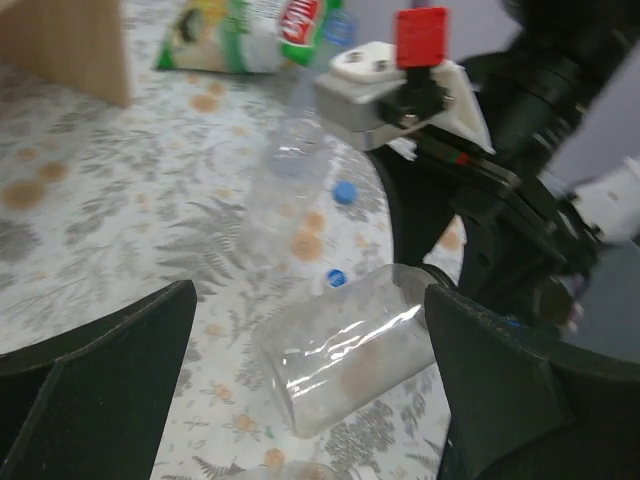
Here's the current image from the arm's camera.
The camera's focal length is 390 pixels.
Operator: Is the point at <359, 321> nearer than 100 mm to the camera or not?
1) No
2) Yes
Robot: 1
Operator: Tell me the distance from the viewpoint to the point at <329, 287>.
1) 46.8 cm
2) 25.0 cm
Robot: 1
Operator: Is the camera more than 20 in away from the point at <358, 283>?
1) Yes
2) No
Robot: 2
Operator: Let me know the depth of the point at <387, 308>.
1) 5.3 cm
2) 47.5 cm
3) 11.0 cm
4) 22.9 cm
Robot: 4
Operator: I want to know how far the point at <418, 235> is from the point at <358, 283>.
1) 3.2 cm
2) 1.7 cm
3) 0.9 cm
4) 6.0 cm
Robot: 4
